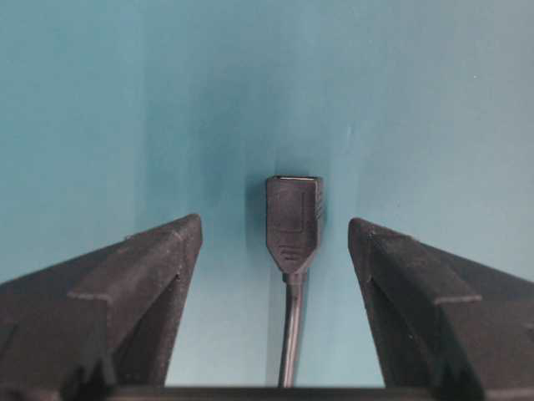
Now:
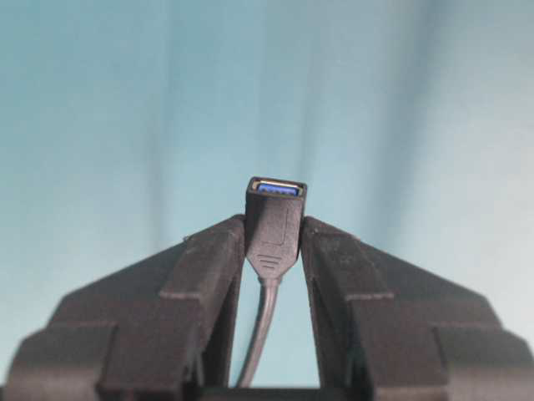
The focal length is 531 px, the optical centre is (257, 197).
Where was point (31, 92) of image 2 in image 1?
[113, 129]
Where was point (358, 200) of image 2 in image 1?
[507, 250]
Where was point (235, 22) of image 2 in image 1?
[348, 36]
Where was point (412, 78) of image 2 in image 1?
out of view
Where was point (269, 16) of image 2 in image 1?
[389, 26]
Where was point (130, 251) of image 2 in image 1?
[225, 315]
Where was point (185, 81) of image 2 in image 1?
[289, 108]
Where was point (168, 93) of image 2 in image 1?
[269, 123]
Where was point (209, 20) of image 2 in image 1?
[316, 35]
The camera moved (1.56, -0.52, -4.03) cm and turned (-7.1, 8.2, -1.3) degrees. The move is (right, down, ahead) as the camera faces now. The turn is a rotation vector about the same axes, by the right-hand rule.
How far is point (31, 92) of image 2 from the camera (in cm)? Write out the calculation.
Match in image 1: (113, 129)
Lens distortion: small
With the camera's turn undone = (113, 129) rotated by (7.1, -8.2, 1.3) degrees = (25, 51)
Disparity in y = 51 − 92 = -41 px
Pixels from centre = 51 − 197 = -146 px
Depth = (focal length × move down − pixels from centre × move ahead) ÷ disparity = (531 × (-0.52) − (-146) × (-4.03)) ÷ (-41) = (-276.12 − 588.38) ÷ (-41) = -864.5 ÷ (-41) = 21.1 cm
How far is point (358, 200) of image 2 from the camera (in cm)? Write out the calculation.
Match in image 1: (507, 250)
Lens distortion: small
With the camera's turn undone = (507, 250) rotated by (7.1, -8.2, 1.3) degrees = (418, 187)
Disparity in x = 418 − 358 = 60 px
Pixels from centre = 418 − 257 = 161 px
Depth = (focal length × move right − pixels from centre × move ahead) ÷ disparity = (531 × 1.56 − 161 × (-4.03)) ÷ 60 = (828.36 − (-648.83)) ÷ 60 = 1477.19 ÷ 60 = 24.6 cm
